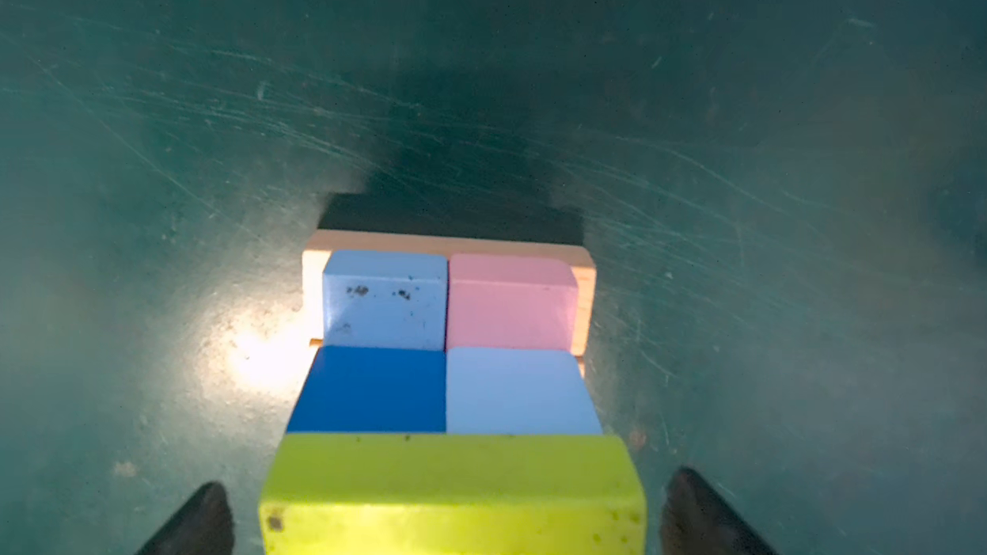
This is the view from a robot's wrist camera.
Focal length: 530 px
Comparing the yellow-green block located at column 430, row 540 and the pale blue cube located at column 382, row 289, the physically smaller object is the pale blue cube.
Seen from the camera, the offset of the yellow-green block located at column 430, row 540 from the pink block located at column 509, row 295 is 1.8 centimeters left, 3.0 centimeters down and 3.8 centimeters back.
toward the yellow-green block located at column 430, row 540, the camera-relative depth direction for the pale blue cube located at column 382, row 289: closer
